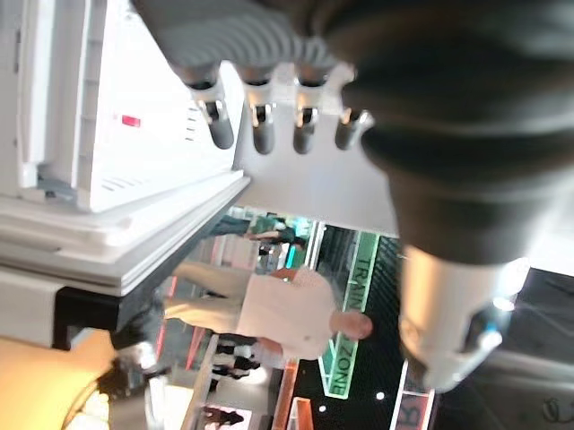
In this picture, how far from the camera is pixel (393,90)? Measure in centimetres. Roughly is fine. roughly 5 cm
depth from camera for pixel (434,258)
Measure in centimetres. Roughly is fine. roughly 7 cm
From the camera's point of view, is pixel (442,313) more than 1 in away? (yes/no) yes
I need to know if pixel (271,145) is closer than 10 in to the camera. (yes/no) yes
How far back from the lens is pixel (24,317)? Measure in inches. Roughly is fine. roughly 6 in
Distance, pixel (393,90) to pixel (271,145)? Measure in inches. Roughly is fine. roughly 6 in
